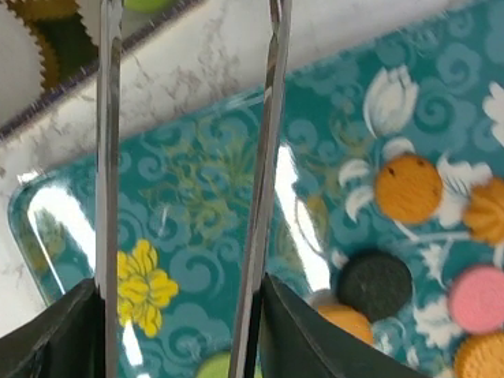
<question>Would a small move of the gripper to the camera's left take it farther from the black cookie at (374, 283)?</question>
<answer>Yes</answer>
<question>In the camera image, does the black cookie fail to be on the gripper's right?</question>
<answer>No</answer>
